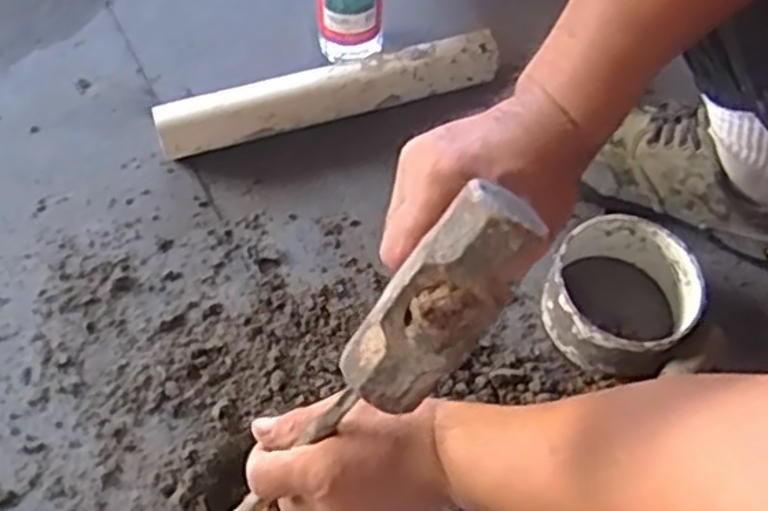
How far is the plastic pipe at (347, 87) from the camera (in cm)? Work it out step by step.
Opposite edges: (157, 135), (498, 50)
Physical size: about 33.6 cm
Size in the image = sqrt((498 - 157)^2 + (135 - 50)^2) = 351 px
Focal length: about 810 px
Distance from the camera = focal length * physical size / size in the image = 810 * 33.6 / 351 = 77.5 cm
